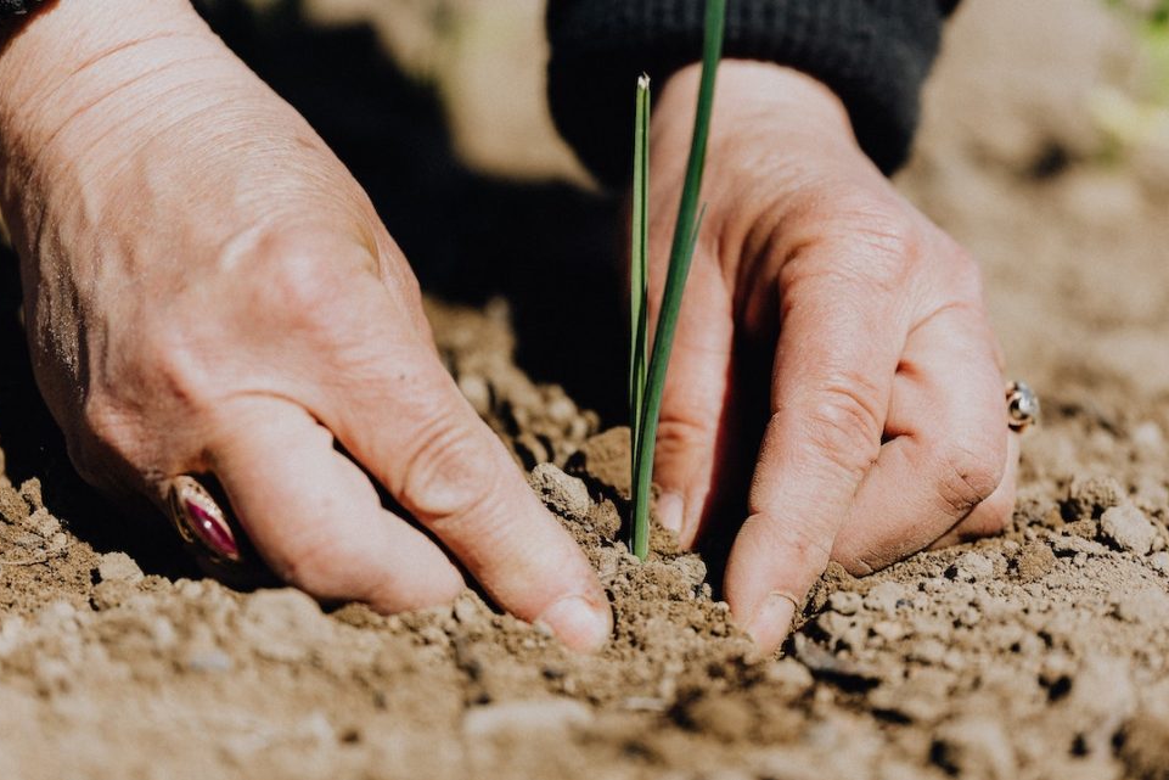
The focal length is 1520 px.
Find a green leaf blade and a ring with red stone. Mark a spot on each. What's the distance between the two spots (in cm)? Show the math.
Green leaf blade: at (641, 261), depth ~ 26.8 cm
Ring with red stone: at (200, 518), depth ~ 25.5 cm
Gap in the image plane ~ 8.6 cm
Depth gap = 26.8 - 25.5 = 1.3 cm
Straight-line distance = sqrt(gap in the image plane**2 + depth gap**2) = sqrt(8.6**2 + 1.3**2) = 8.7 cm
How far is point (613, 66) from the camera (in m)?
0.387
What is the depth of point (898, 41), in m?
0.392
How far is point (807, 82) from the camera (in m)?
0.378
